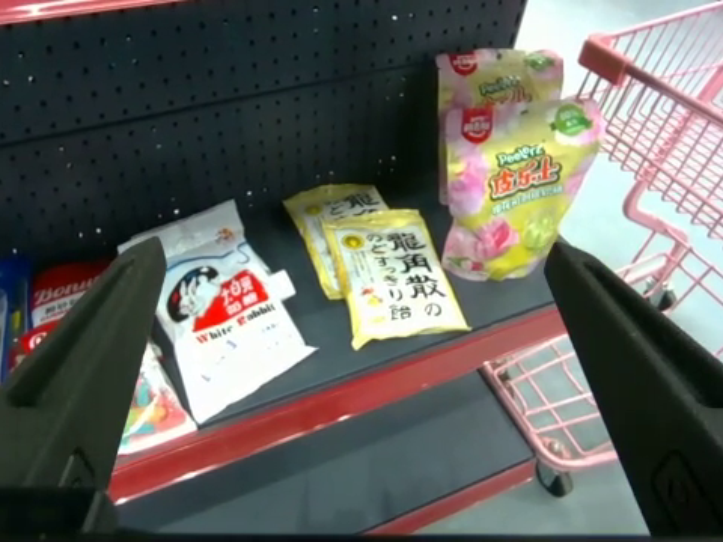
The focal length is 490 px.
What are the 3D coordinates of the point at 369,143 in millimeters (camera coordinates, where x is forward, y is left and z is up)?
(674, -9, 172)

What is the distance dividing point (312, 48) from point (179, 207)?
0.248m

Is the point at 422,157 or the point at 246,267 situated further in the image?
the point at 422,157

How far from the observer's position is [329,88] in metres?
0.591

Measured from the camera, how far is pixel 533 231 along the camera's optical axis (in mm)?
582

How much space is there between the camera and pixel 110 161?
53.0 centimetres

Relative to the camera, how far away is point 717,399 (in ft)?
0.274

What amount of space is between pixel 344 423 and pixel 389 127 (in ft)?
1.659

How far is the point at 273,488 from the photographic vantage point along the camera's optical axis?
0.782m

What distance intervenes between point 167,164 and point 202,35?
0.151 meters

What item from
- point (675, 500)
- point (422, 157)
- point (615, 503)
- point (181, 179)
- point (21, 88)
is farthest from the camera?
point (615, 503)

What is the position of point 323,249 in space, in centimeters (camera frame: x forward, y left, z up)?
(60.0, 4.8, 2.6)

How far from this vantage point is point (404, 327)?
533 millimetres

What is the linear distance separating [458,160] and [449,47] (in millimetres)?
199

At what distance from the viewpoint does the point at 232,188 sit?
0.625 meters

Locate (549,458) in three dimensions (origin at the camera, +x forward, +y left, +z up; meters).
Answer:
(0.848, -0.311, -0.315)

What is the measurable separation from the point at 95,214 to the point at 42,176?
0.072 meters

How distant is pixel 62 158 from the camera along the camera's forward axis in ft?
1.652

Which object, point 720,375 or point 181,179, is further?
point 181,179

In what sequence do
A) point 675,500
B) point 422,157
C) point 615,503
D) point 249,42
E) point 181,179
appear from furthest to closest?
point 615,503 > point 422,157 > point 181,179 > point 249,42 > point 675,500

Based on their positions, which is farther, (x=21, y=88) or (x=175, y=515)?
(x=175, y=515)

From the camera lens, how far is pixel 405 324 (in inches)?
21.04

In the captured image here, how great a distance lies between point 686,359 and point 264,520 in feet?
2.588
